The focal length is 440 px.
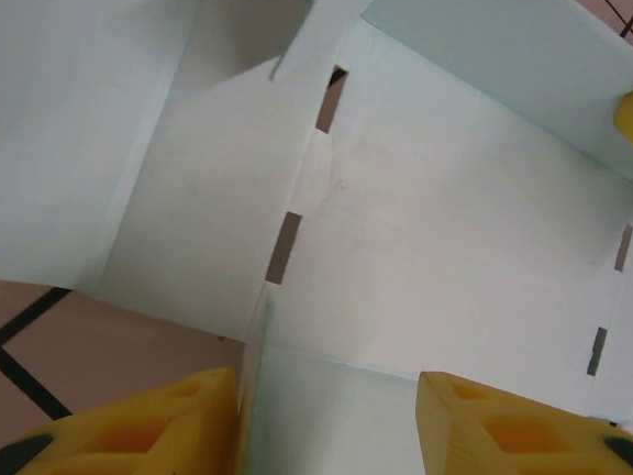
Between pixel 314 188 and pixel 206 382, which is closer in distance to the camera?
pixel 206 382

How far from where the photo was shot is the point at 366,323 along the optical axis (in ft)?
0.445

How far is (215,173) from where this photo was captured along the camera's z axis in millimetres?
122

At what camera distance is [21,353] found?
0.389ft

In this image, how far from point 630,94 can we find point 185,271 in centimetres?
14.6

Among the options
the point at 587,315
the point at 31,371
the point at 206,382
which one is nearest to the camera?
the point at 206,382

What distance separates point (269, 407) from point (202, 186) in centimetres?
6.4

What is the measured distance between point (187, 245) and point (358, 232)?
0.052 metres

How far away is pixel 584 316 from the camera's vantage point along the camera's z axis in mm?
175

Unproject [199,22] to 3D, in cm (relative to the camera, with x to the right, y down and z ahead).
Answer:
(-3.1, -5.8, 11.5)

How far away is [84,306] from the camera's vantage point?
128 mm

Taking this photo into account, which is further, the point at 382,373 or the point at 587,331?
the point at 587,331

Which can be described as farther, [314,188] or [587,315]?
[587,315]

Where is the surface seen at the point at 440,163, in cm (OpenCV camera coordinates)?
(4.2, -2.5, 14.7)

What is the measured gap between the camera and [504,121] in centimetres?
15.5

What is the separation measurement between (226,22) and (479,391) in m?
0.111

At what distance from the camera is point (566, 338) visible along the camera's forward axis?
0.171 m

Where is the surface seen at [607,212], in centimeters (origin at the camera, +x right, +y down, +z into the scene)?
(12.3, -1.0, 18.1)

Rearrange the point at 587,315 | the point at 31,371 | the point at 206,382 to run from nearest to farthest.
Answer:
the point at 206,382 < the point at 31,371 < the point at 587,315

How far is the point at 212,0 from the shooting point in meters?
0.116

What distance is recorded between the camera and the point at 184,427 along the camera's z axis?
0.068 metres

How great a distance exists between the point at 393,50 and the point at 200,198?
0.076 m
